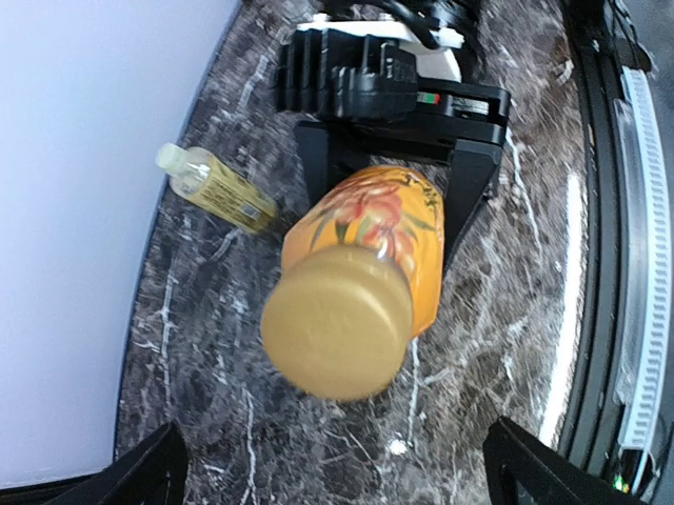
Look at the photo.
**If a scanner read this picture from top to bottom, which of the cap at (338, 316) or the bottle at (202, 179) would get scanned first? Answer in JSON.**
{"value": "the bottle"}

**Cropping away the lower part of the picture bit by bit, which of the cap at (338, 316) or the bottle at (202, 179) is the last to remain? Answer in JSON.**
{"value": "the bottle"}

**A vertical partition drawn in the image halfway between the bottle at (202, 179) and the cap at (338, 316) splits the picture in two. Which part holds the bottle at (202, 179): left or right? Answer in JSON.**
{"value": "left"}

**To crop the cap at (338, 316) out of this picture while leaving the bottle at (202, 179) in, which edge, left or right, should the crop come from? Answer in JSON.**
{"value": "right"}

